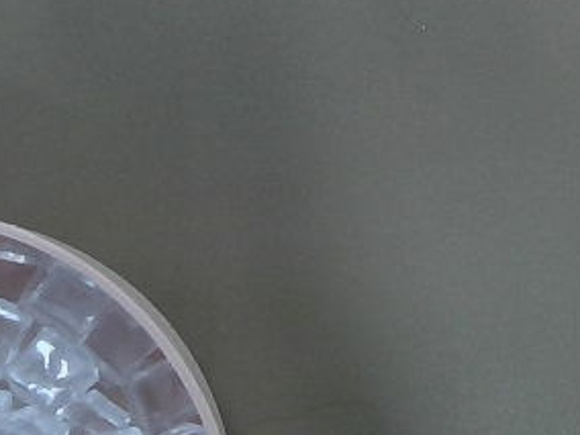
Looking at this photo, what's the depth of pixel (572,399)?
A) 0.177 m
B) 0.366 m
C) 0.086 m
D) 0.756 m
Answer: B
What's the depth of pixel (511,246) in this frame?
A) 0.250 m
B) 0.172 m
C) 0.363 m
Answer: C
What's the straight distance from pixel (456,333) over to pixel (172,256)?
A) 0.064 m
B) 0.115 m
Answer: B
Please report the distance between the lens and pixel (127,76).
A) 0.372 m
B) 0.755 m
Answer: A
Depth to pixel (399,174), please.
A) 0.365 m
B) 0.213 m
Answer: A
